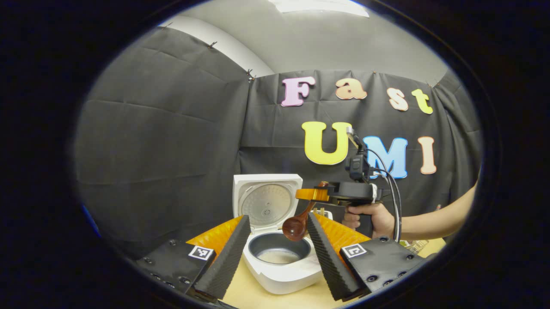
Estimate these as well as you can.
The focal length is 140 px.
Of the pair the dark pot at (278, 253) and the spot at (322, 164), the one farther out is the spot at (322, 164).
The z-distance from the camera to the spot at (249, 91) is 1201 mm.
Weighing the spot at (206, 125) against the spot at (324, 65) for camera distance, the nearer is the spot at (206, 125).
Of the pair the spot at (198, 76) and the spot at (307, 66), the one farther out is the spot at (307, 66).
The distance from the camera to the spot at (237, 74) comes out to 1035 mm.
A string stretched from the dark pot at (278, 253) to the spot at (198, 76) would measure 1253 mm.
